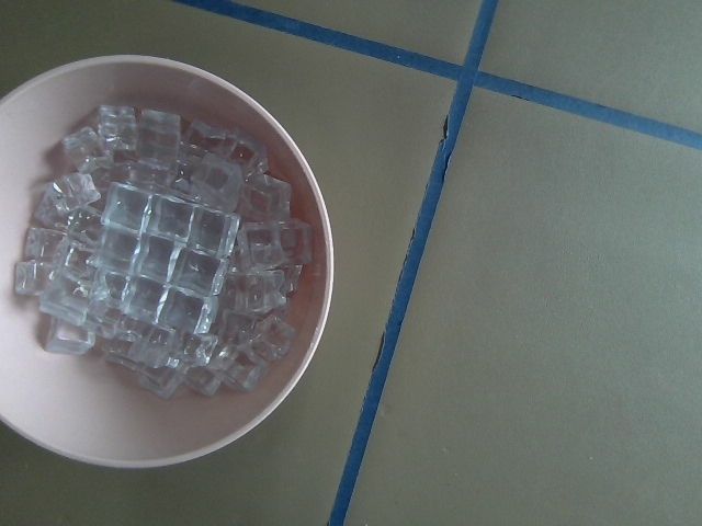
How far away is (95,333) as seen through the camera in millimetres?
300

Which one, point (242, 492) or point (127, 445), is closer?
point (127, 445)

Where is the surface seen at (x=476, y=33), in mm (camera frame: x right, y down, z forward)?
(81, -149, 331)

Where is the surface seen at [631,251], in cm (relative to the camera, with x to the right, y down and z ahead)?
(18.3, -0.7, 33.3)

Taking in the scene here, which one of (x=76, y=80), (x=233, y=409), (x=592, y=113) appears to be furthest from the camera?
(x=592, y=113)

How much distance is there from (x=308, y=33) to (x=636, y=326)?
29.0 centimetres

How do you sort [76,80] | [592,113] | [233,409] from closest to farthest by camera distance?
[76,80] → [233,409] → [592,113]

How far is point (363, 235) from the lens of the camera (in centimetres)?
33.7

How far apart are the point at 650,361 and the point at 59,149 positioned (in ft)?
1.28

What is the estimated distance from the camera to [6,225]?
289mm

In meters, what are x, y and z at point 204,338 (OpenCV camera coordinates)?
(-0.085, 0.044, 0.293)

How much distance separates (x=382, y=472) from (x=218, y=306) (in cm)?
16.0

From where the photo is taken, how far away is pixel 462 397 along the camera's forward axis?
33.9 cm

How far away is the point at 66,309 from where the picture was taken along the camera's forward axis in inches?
11.57

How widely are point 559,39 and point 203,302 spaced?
0.28 m

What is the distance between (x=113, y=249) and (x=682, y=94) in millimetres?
368

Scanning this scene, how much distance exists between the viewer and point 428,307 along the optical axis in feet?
1.11

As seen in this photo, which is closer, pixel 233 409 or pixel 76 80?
pixel 76 80

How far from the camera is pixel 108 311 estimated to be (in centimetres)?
29.5

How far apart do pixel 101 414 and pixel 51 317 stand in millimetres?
65

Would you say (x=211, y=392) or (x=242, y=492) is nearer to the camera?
(x=211, y=392)

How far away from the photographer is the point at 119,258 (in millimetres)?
290

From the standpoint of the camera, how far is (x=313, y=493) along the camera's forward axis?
343mm
